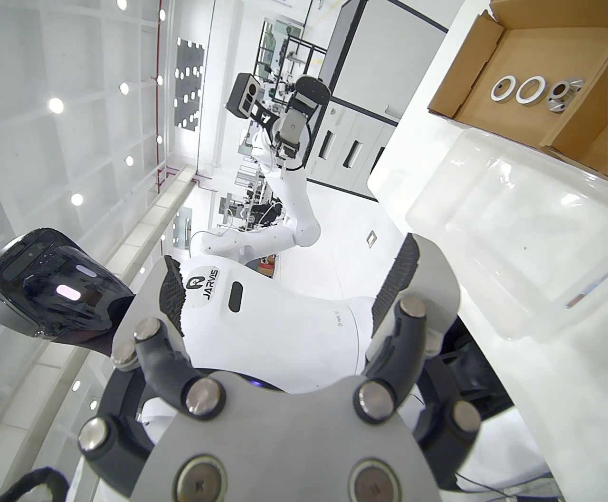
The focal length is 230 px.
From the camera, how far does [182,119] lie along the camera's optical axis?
17.541 feet

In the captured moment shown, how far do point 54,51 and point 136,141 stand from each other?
1.98 meters

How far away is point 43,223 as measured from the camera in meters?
3.21

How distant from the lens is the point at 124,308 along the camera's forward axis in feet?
1.47

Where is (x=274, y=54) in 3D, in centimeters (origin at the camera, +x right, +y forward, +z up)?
(-31.7, 429.1, 366.4)

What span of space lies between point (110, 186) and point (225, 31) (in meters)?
3.74

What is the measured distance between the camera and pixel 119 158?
4.34 meters

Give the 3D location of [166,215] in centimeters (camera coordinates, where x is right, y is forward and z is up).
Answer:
(-289.8, 529.3, 64.8)

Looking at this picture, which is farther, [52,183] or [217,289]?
[52,183]

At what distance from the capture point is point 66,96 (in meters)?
3.06

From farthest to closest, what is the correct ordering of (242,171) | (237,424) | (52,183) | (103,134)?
(242,171), (103,134), (52,183), (237,424)

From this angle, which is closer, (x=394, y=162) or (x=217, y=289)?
(x=217, y=289)

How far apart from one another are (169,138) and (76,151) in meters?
2.40

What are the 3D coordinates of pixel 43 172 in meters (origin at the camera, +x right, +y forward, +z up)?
(-3.457, 3.038, 1.000)

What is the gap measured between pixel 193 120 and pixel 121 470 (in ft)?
21.22

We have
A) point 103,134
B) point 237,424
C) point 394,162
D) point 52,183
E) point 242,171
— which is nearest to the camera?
point 237,424

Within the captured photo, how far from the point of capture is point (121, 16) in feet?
11.44

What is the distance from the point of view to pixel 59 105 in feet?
9.82

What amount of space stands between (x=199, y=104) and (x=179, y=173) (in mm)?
1769

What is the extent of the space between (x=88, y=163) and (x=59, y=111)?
894mm

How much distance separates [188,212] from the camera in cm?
583.4

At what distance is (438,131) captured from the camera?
0.57 metres

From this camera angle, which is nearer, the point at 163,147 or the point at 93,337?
the point at 93,337
